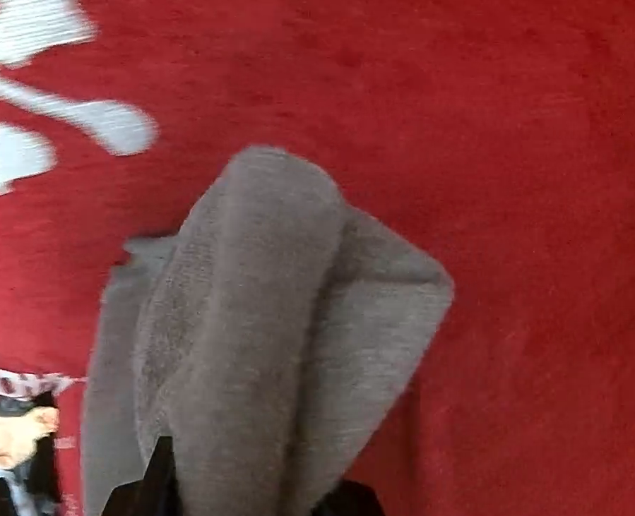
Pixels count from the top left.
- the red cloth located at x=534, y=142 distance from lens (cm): 13.7
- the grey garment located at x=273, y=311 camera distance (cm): 9.8
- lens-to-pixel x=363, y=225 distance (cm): 11.2
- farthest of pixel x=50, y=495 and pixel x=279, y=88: pixel x=50, y=495
